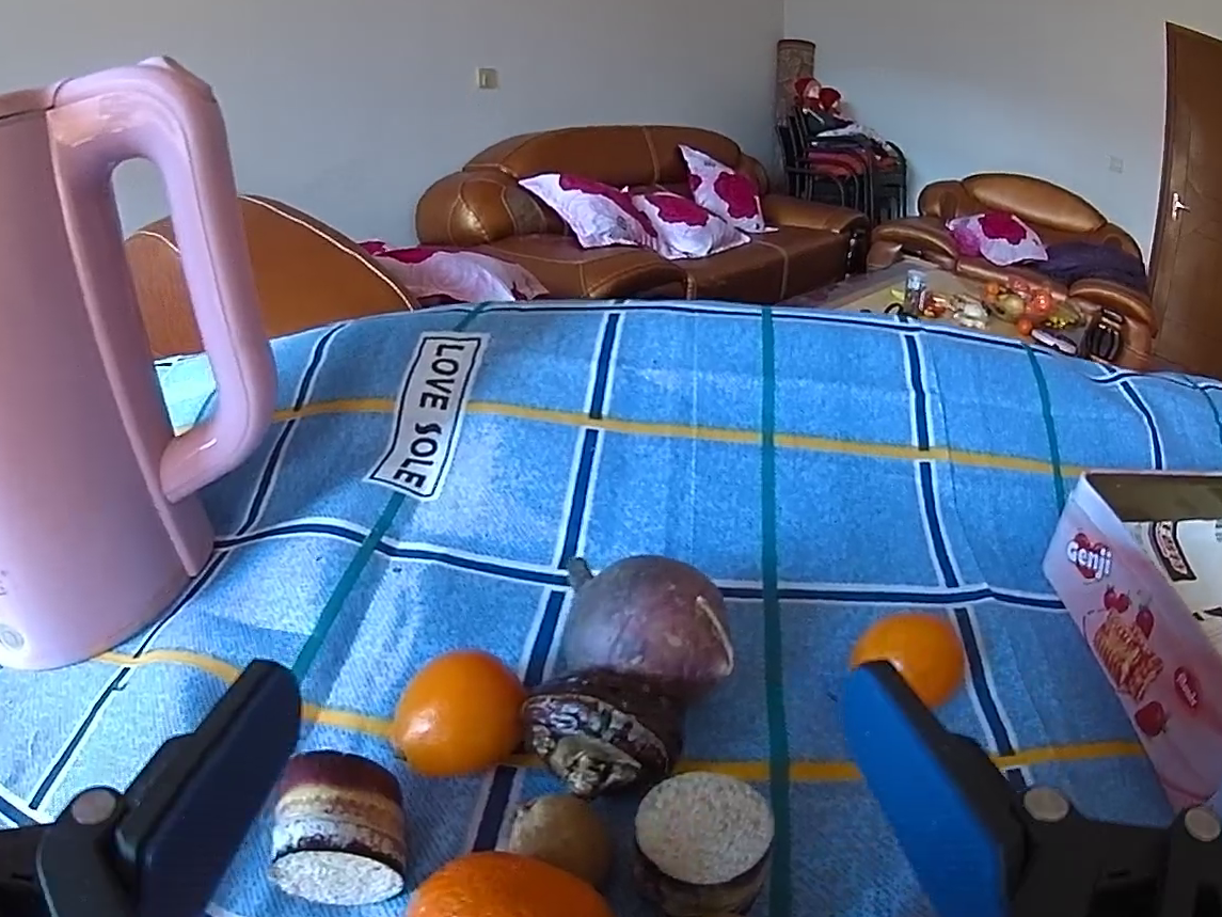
With respect to the dark purple fruit at 649,618, is the blue checked cloth at 844,469 on the right or the left as seen in the photo?
Right
To reach the blue checked cloth at 844,469 in this image, which way should the dark purple fruit at 649,618 go vertically?
Up
Is the blue checked cloth at 844,469 closer to the camera or farther from it than the pink kettle at 50,484?
Farther
